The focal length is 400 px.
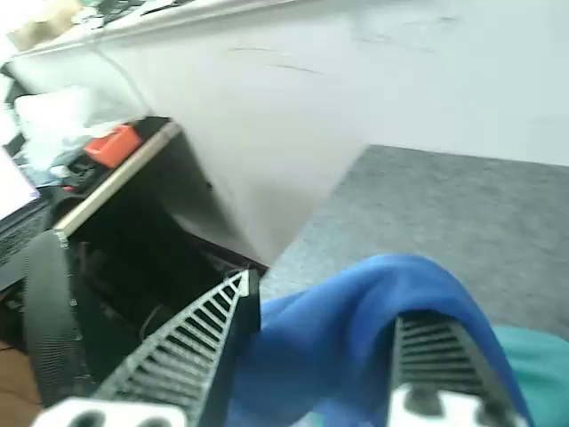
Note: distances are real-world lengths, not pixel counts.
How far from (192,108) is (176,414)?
93.4 cm

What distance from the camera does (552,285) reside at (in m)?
0.377

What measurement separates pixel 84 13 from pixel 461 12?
1005mm

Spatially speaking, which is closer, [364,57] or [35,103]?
[364,57]

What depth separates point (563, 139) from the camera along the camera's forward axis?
0.446 metres

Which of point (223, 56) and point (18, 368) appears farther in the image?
point (18, 368)

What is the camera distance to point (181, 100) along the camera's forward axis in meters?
0.946

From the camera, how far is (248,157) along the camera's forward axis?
93.9 cm

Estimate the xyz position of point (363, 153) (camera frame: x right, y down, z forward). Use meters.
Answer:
(0.126, -0.095, 0.628)

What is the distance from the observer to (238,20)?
0.635 meters

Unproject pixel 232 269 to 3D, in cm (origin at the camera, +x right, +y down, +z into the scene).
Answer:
(-19.7, 21.3, 156.3)

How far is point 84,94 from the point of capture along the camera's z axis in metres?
1.083

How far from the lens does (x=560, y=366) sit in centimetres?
27.0

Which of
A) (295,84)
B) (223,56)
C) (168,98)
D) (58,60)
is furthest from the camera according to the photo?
(58,60)

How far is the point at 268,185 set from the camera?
0.977m

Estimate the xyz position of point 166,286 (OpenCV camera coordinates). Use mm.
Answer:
(-364, 224, 1259)

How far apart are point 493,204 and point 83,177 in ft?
3.175

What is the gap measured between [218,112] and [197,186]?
0.453 meters

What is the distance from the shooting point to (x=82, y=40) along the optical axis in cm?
101.5

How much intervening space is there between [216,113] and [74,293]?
0.510 m

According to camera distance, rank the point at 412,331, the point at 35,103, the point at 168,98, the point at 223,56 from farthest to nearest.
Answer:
1. the point at 35,103
2. the point at 168,98
3. the point at 223,56
4. the point at 412,331

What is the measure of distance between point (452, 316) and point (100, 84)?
1.252 metres

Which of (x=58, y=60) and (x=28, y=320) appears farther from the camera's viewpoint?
(x=58, y=60)
